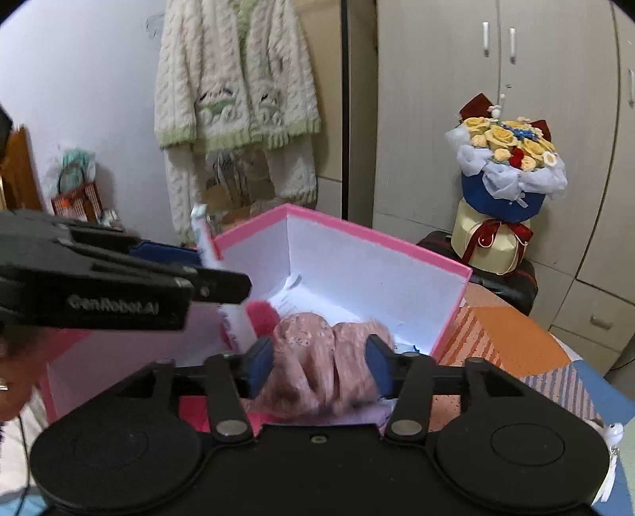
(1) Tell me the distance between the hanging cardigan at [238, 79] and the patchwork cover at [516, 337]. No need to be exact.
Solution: That's roughly 0.92 meters.
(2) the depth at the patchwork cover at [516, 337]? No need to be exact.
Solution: 0.30 meters from the camera.
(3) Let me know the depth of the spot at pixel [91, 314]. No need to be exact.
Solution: Looks like 0.08 meters.
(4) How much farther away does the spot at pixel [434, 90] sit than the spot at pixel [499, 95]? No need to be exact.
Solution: Looks like 0.10 meters.
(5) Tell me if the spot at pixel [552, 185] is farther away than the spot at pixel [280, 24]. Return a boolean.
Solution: false
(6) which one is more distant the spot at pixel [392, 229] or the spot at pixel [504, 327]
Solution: I'd go with the spot at pixel [392, 229].
